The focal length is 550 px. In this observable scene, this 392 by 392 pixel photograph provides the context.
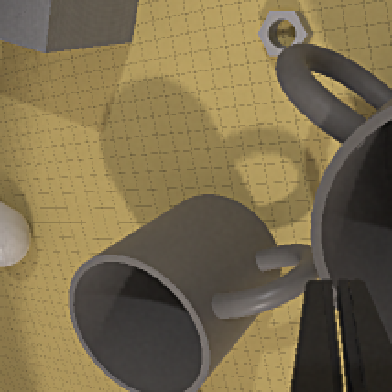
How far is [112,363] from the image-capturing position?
241 mm

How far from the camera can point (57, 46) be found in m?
0.224

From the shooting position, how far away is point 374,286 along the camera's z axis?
165 millimetres

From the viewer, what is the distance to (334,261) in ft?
0.498
